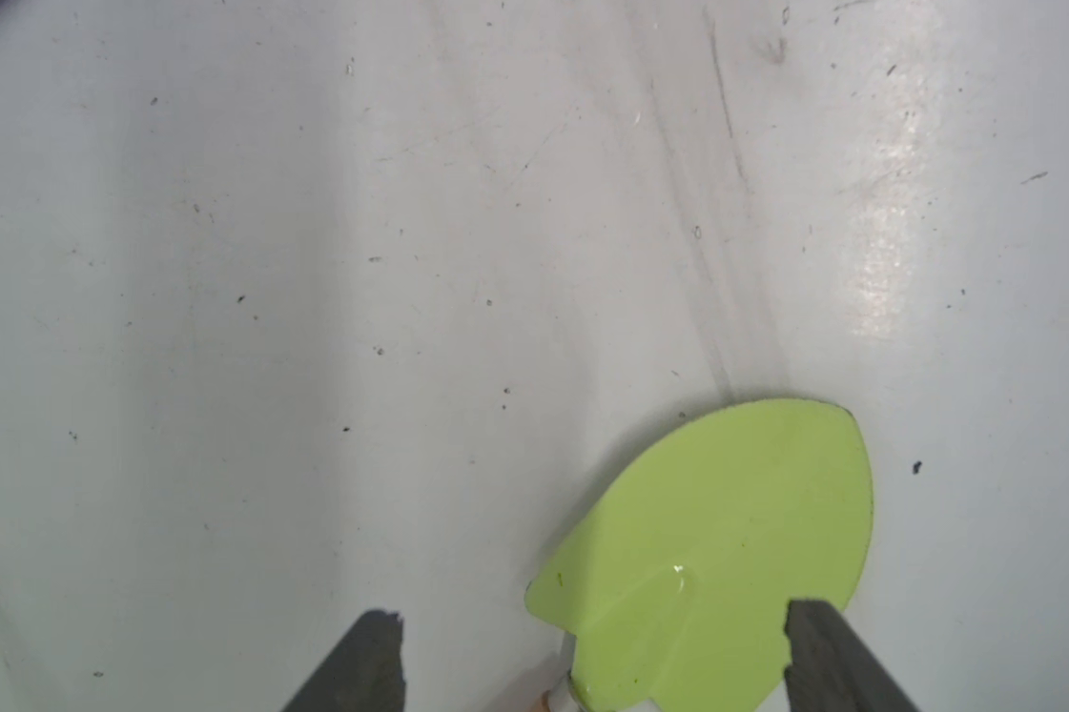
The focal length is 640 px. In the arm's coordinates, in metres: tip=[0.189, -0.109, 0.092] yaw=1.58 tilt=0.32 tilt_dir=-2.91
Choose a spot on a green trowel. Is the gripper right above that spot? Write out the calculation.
Green trowel: at (727, 525)
Where the gripper would land: (578, 414)
Error right in the image ~ 0.041 m
Error up in the image ~ -0.028 m
Image right, in the arm's axes = (cos(yaw), sin(yaw)) = (cos(1.58), sin(1.58)) = (-0.009, 1.000)
Image up, in the arm's axes = (-sin(yaw), cos(yaw)) = (-1.000, -0.009)
Move = error right * image right + error up * image up = 0.041 * (-0.009, 1.000) + (-0.028) * (-1.000, -0.009) = (0.028, 0.041) m
Goal = tip + move = (0.189, -0.109) + (0.028, 0.041) = (0.217, -0.068) m
Length of the move = sqrt(0.028**2 + 0.041**2) = 0.050 m
Lined up (within 0.02 m)? 0.050 >= 0.02, so no
